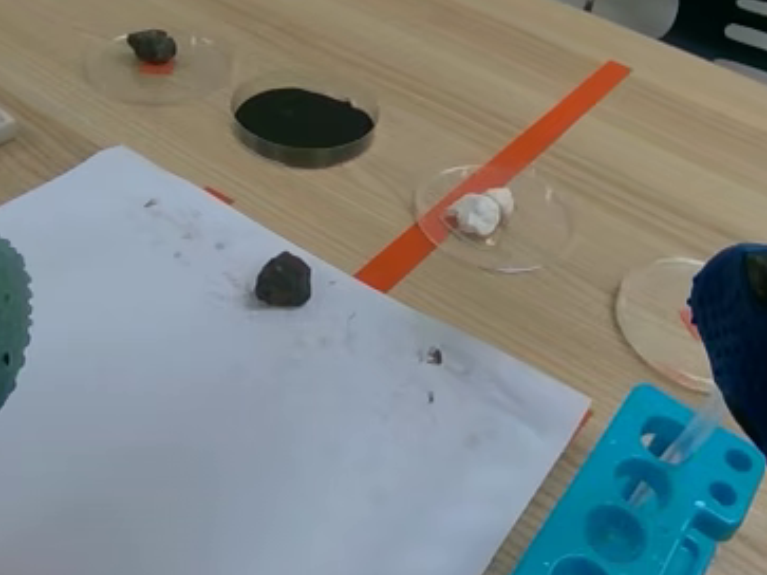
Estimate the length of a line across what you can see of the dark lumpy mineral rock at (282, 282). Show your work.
Real size ≈ 2.5 cm
Edge pixels: (282, 254), (282, 307)
Size in the image = 307 - 254 = 53 px
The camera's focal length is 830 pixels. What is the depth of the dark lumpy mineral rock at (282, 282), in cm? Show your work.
Distance = focal length × real size / size in the image = 830 × 2.5 / 53 = 39.2 cm
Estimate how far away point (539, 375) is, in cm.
38.0
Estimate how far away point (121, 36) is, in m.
0.553
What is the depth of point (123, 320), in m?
0.374
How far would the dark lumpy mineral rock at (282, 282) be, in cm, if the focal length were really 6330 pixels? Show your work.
Distance = focal length × real size / size in the image = 6330 × 2.5 / 53 = 298.6 cm
